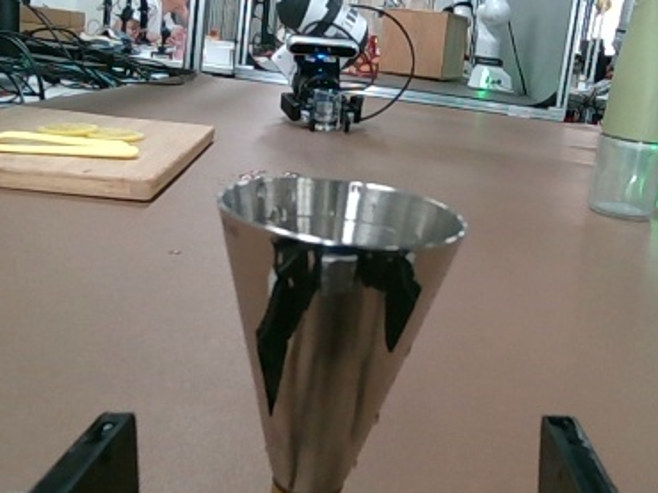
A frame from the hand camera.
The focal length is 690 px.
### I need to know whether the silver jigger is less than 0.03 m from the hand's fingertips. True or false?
False.

